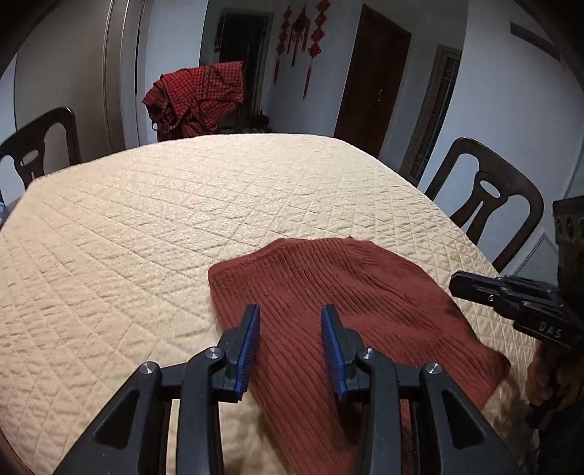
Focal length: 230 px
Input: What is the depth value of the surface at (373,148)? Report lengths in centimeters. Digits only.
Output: 260
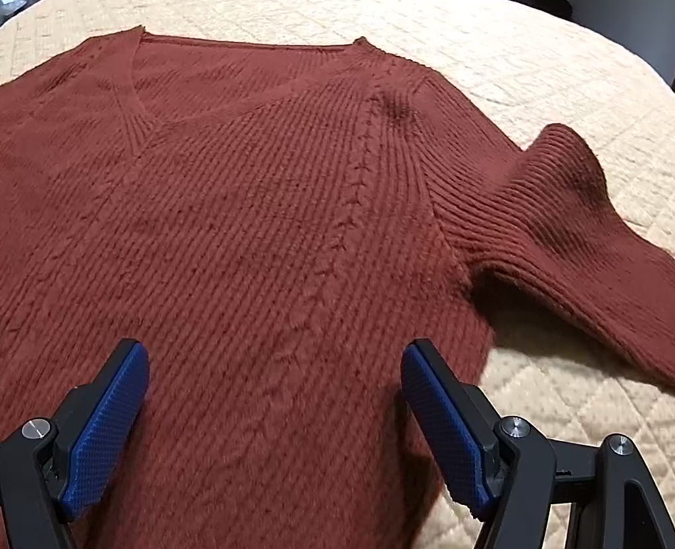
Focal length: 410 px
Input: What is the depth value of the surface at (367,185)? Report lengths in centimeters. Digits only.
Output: 17
